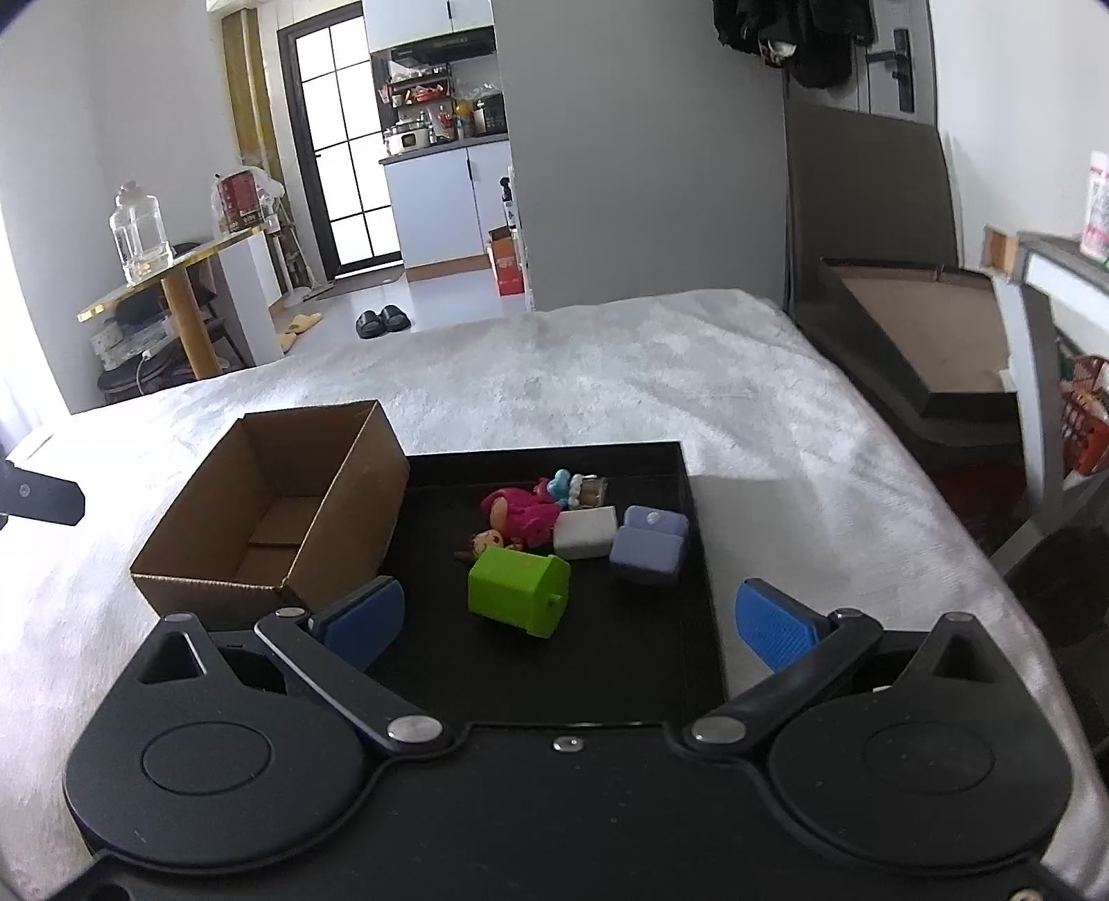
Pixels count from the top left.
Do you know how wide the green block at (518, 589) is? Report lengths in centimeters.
Just about 6.3 cm.
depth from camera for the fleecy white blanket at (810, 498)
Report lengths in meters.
0.391 m, roughly.
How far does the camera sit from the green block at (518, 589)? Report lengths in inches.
That's 11.8 in.
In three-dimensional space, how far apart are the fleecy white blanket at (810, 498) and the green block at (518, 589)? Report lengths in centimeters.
They're about 25.0 cm apart.
